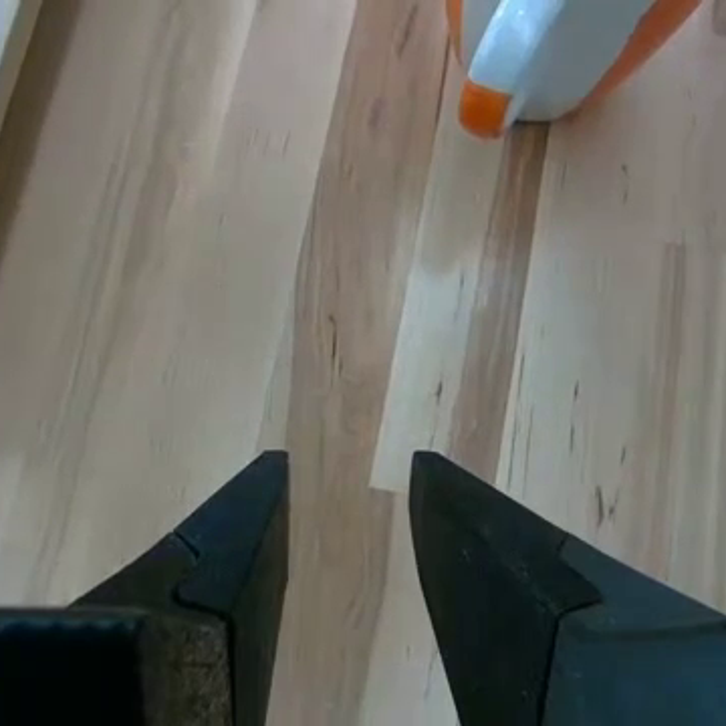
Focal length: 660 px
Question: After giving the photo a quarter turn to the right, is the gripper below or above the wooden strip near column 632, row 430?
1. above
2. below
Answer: 1.

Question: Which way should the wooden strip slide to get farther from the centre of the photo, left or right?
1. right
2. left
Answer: 1.

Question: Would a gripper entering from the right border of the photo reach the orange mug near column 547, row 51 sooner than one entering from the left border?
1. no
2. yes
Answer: 2.

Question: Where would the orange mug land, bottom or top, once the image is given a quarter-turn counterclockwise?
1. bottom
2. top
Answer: 2.

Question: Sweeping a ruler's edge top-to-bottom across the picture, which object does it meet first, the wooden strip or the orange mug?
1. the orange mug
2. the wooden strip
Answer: 1.

